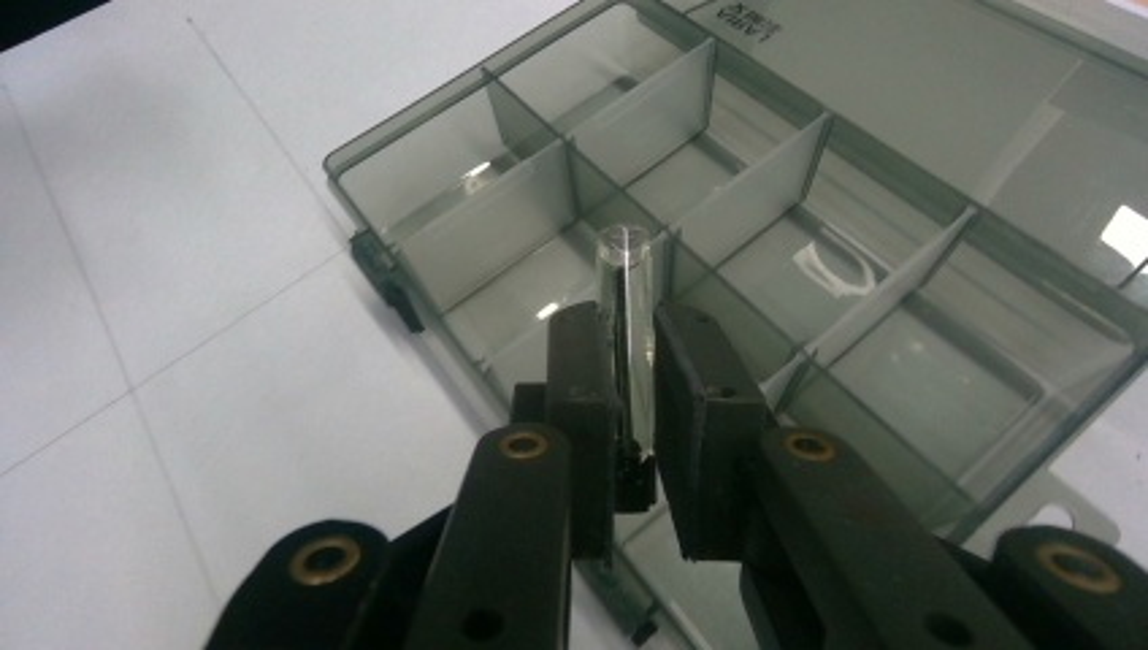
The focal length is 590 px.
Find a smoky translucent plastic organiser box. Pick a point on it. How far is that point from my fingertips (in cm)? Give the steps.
Where the fingertips would meet: at (619, 358), depth ~ 11.2 cm
Smoky translucent plastic organiser box: at (930, 342), depth ~ 17.9 cm
Ahead = object depth - fingertip depth = 17.9 - 11.2 = 6.7 cm
Right of the fingertips ~ 10.0 cm
Down from the fingertips ~ -0.1 cm
Straight-line distance = sqrt(ahead**2 + right**2 + down**2) = sqrt(6.7**2 + 10.0**2 + (-0.1)**2) = 12.0 cm
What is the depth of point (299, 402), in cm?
19.8
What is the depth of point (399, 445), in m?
0.19
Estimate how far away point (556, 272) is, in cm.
20.8
